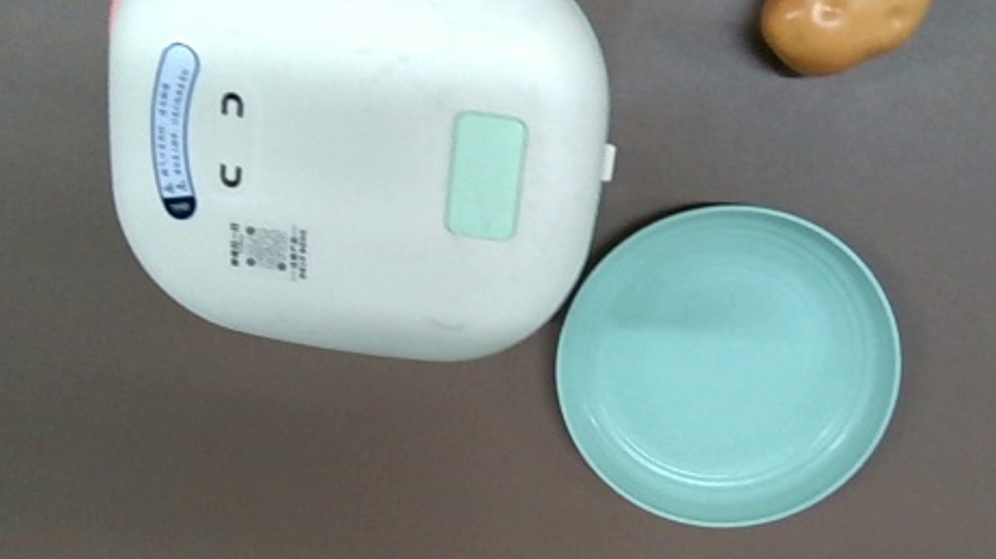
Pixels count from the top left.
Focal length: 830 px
### I'm wondering whether the button located at (487, 173) is less wide than 5cm. Return JSON.
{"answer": true}

### Length of the button located at (487, 173), in centimetres? Return JSON.
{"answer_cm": 4.4}

### Please determine how far apart the button located at (487, 173) and the rice cooker located at (358, 132) are. Give it in centimetres. Return JSON.
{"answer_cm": 4.8}

### Is the plate located at (730, 360) nearer the camera than the button located at (487, 173), or is it the reverse? Return JSON.
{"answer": "button"}

### What's the camera depth reading for the rice cooker located at (358, 132), in centimetres? Return JSON.
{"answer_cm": 29.5}

